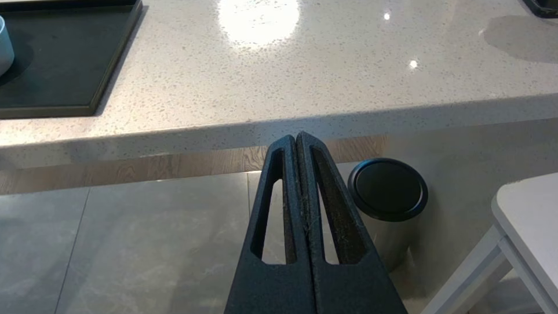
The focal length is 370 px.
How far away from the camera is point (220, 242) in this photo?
1180 millimetres

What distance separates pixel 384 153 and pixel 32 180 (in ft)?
4.21

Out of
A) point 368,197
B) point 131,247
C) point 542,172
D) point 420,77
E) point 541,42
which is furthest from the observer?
point 131,247

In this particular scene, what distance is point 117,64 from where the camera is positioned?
0.45 meters

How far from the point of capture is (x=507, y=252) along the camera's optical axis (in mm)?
467

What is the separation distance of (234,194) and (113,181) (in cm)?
45.4

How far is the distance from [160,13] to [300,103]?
0.28m

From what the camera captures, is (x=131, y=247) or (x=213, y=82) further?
(x=131, y=247)

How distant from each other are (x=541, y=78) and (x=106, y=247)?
3.930 ft

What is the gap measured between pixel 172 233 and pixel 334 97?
37.26 inches

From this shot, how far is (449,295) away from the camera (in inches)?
23.87

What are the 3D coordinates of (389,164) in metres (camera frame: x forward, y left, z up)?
(1.001, -0.293, -0.022)

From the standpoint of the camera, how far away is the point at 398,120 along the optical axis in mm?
407

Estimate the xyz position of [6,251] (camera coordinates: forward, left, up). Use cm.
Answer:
(116.8, 88.9, -30.9)

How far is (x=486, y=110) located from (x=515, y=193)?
0.410 ft

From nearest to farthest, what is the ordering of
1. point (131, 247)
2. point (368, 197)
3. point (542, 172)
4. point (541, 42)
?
point (541, 42) → point (542, 172) → point (368, 197) → point (131, 247)

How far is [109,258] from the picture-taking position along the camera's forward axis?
45.37 inches

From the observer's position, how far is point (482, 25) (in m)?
0.49

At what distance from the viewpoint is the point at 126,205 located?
4.185 feet

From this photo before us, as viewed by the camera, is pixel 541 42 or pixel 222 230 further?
pixel 222 230

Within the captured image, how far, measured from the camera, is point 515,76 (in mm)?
424

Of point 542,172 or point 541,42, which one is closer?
point 541,42

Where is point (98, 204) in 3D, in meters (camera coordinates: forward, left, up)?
(1.277, 0.633, -0.168)
